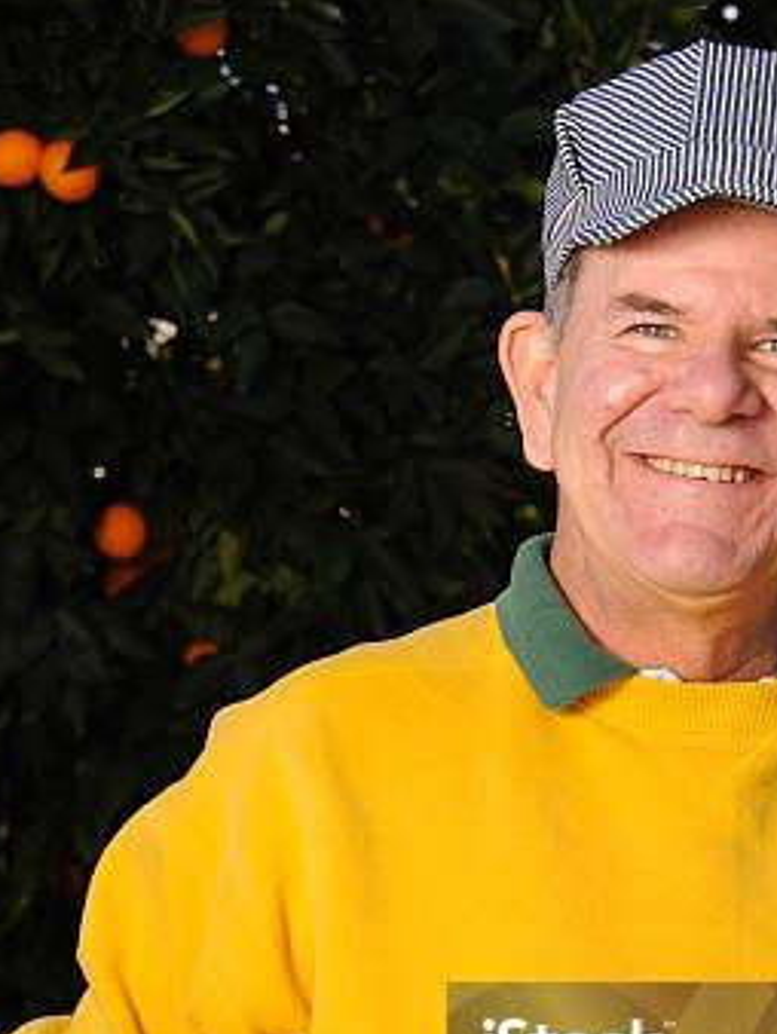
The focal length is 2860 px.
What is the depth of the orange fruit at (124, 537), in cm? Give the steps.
Opposite edges: (121, 502), (121, 564)
Physical span ≈ 7.2 cm
Span in the image = 564 - 502 = 62 px
Distance from the camera = focal length × physical span / span in the image = 2860 × 7.2 / 62 = 332.1 cm
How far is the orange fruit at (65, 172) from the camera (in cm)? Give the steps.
Opposite edges: (67, 140), (67, 205)
Physical span ≈ 7.0 cm
Span in the image = 205 - 140 = 65 px
Distance from the camera = focal length × physical span / span in the image = 2860 × 7.0 / 65 = 308.0 cm
